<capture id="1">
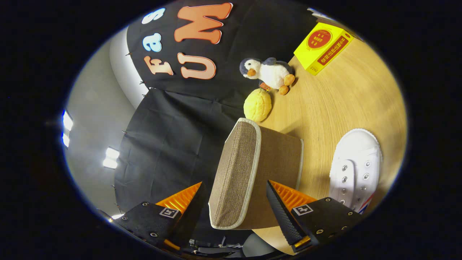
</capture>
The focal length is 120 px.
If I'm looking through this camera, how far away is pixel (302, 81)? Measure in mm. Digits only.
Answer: 322
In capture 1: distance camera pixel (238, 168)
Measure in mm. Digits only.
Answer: 186
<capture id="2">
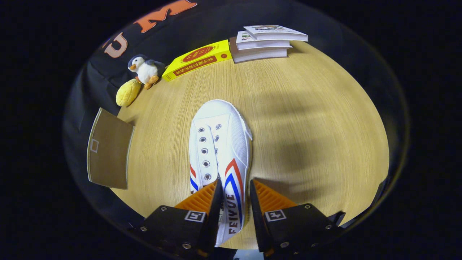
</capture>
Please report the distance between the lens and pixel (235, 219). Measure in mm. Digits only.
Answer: 108
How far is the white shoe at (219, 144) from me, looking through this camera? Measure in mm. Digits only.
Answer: 141
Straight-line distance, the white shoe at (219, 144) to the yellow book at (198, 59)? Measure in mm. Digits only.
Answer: 348
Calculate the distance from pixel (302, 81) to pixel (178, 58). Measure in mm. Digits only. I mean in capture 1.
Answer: 843
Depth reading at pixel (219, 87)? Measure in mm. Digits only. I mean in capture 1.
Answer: 945
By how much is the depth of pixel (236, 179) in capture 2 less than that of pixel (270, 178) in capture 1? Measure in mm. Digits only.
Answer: 84
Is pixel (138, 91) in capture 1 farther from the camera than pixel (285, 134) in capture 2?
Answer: yes
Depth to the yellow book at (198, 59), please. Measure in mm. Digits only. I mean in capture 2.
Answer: 298
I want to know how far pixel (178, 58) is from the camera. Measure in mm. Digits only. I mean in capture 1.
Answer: 627
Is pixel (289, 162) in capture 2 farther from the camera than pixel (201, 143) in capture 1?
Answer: no
